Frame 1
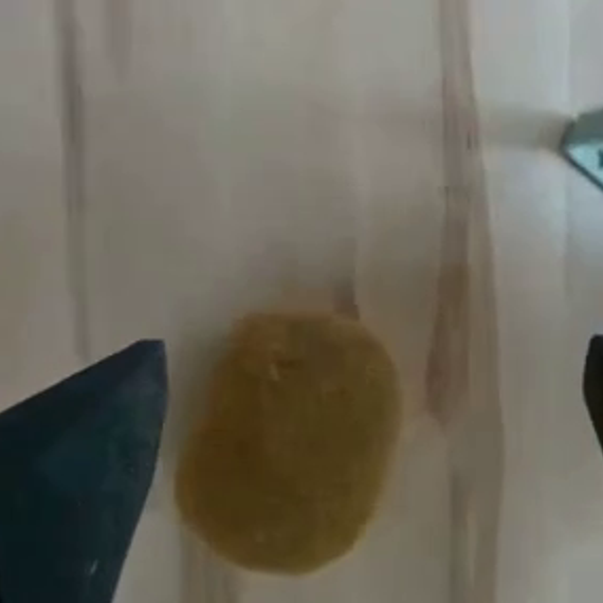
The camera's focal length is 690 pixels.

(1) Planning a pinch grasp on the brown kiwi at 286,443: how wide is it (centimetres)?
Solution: 5
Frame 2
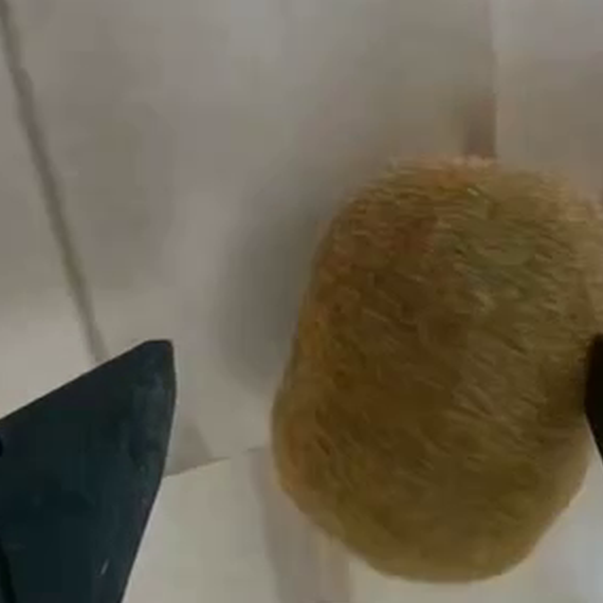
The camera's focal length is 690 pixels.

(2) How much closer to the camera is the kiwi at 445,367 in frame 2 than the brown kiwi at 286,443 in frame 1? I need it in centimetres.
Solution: 8
